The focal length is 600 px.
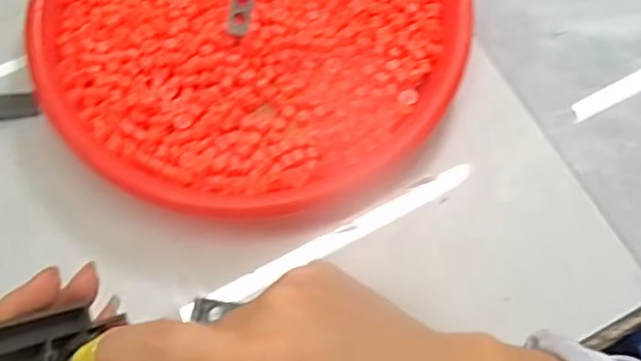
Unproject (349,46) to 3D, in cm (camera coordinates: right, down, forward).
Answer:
(1.6, -8.0, 34.7)

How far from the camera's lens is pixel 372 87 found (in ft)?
1.13

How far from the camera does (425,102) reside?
1.109 feet

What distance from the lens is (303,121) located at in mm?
344

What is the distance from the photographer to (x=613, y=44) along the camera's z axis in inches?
14.71

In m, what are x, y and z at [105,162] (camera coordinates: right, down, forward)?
(-0.115, -0.010, 0.313)

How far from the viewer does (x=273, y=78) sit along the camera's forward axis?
1.144 feet

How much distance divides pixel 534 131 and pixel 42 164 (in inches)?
11.27

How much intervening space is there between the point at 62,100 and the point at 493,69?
0.25m

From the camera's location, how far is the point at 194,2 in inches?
13.92

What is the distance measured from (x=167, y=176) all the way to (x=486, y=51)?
207 millimetres

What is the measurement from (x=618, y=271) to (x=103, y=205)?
0.931 ft

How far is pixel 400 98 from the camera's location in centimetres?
34.0

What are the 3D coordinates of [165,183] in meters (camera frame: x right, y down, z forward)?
(-0.083, 0.000, 0.319)

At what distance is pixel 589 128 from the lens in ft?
1.16

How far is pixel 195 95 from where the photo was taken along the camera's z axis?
0.34m
